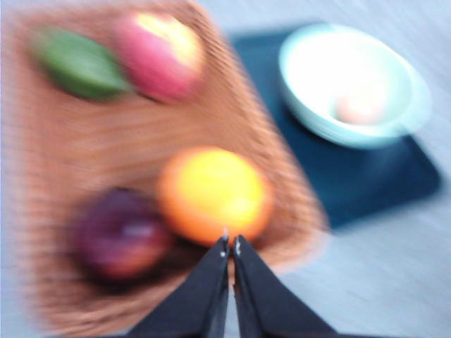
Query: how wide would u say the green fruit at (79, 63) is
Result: 2.1 inches.
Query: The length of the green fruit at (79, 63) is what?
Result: 3.8 inches.
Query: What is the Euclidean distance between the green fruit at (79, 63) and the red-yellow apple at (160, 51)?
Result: 3.0 inches.
